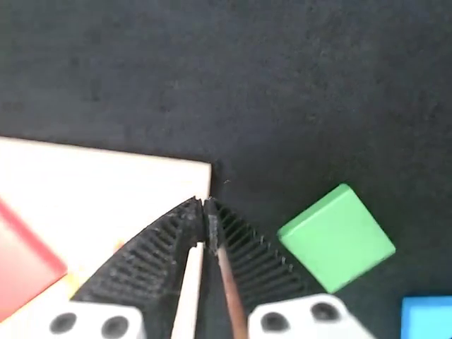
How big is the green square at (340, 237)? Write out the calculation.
Real size ≈ 3.5 cm
Edge pixels: (303, 265), (371, 215)
Size in the image = √((371 − 303)² + (265 − 215)²) = 84 px
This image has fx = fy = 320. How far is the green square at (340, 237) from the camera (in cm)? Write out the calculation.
Distance from the camera = focal length × real size ÷ size in the image = 320 × 3.5 ÷ 84 = 13.3 cm
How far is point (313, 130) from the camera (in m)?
0.133
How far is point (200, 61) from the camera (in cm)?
12.8
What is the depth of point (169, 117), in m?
0.134
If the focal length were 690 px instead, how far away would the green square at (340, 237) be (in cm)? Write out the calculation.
Distance from the camera = focal length × real size ÷ size in the image = 690 × 3.5 ÷ 84 = 28.8 cm
